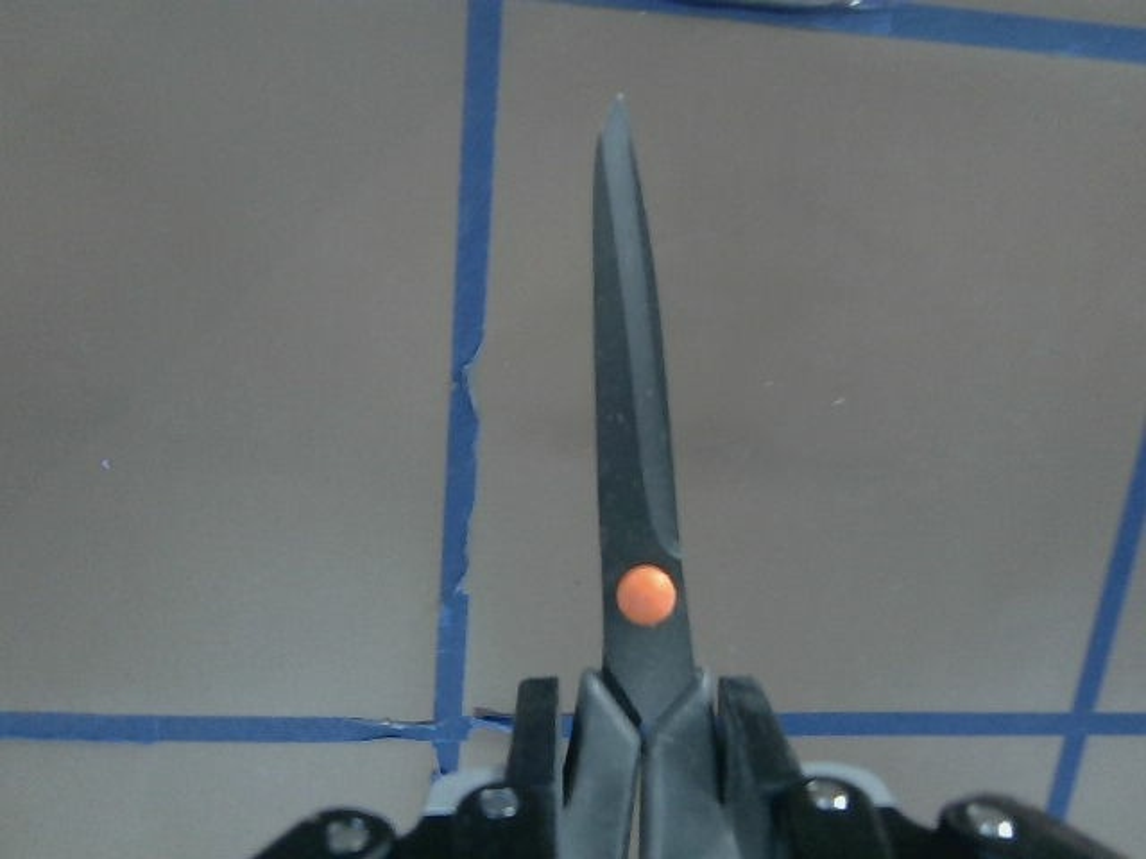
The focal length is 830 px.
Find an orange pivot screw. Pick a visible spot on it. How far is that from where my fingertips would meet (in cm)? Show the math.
Where the fingertips would meet: at (638, 731), depth ≈ 16.0 cm
Orange pivot screw: at (647, 591), depth ≈ 14.3 cm
Ahead = object depth − fingertip depth = 14.3 − 16.0 = -1.7 cm
Right of the fingertips ≈ 0.0 cm
Down from the fingertips ≈ -3.0 cm
Straight-line distance = √(ahead² + right² + down²) = √((-1.7)² + 0.0² + (-3.0)²) = 3.4 cm
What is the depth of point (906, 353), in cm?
27.1
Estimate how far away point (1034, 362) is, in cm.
27.6
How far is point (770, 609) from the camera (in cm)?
28.9
